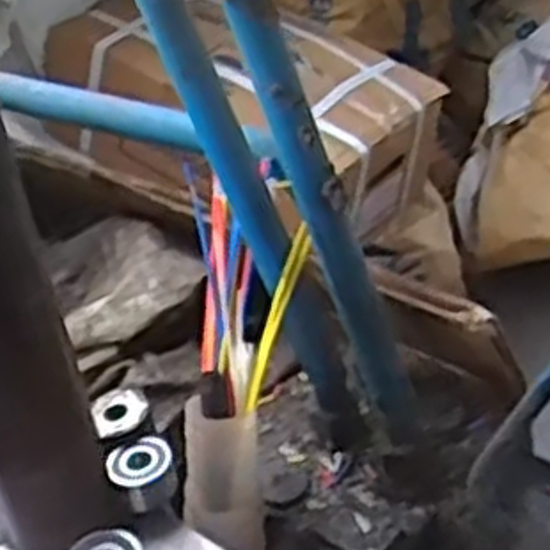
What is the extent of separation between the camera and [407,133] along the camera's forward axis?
1170 mm

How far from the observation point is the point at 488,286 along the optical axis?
1358 millimetres

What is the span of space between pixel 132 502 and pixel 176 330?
25.9 centimetres

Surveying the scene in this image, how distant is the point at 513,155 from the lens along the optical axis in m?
1.425

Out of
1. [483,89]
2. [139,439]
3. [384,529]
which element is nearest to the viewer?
[139,439]

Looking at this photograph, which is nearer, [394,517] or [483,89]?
[394,517]

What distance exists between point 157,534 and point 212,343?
130mm

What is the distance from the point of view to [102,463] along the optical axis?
0.653 m

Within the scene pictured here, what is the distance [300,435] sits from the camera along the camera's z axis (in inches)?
31.36

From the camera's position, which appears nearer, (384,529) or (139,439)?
(139,439)

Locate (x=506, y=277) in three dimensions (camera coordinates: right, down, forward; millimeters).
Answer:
(273, 3, 1348)

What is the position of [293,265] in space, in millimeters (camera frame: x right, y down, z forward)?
(12, -6, 709)

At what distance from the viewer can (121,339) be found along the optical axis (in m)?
0.851

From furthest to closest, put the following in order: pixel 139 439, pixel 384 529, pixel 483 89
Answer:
pixel 483 89 → pixel 384 529 → pixel 139 439

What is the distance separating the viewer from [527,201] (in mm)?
1362

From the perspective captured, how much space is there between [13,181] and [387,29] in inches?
35.15

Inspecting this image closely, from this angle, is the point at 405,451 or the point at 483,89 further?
the point at 483,89

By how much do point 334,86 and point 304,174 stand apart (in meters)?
0.566

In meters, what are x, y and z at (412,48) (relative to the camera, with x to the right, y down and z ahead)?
(0.169, -0.277, 1.379)

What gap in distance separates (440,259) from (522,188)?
0.200m

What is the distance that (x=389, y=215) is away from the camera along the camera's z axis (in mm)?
1223

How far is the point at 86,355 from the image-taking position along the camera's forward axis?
2.776 feet

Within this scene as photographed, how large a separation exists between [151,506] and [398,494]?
18.0 cm
